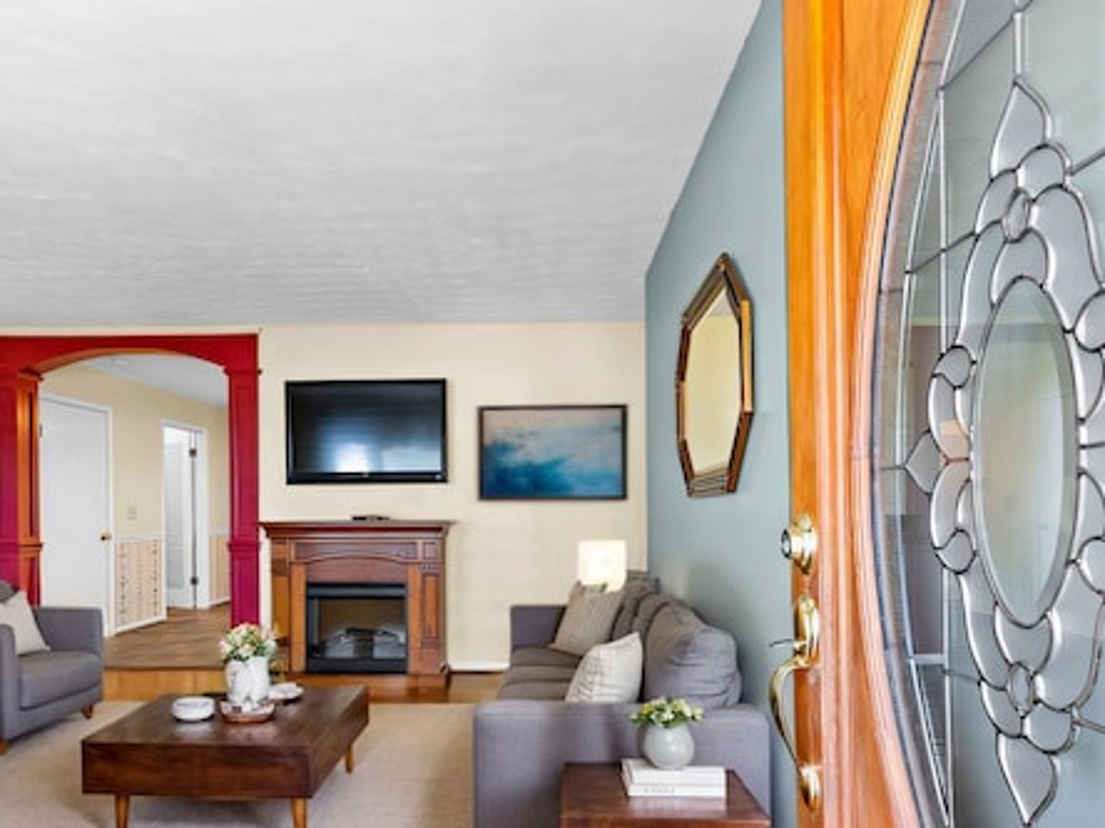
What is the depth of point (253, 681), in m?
3.158
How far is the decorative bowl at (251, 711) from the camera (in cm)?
309.8
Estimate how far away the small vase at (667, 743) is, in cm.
194.0
